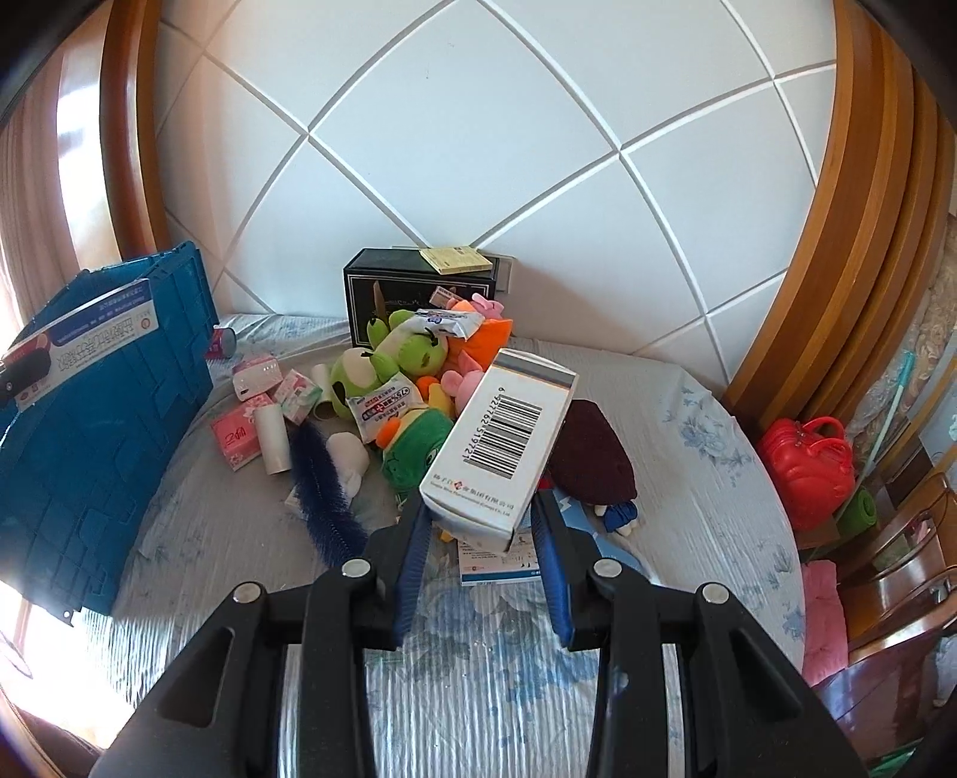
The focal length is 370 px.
What's the actual width across the barcode at (500, 444)? Give it in centimetres. Format: JSON
Answer:
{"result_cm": 1.5}
I want the one farther from the camera, the barcode at (500, 444) or the pink pig at (460, 385). Format: JSON
Answer:
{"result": "pink pig"}
Estimate depth: the black box. Give it in centimetres. Format: JSON
Answer:
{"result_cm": 62.3}
What's the depth of the blue fuzzy stick at (337, 533) in this frame? Give it in centimetres. Format: JSON
Answer:
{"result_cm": 37.7}
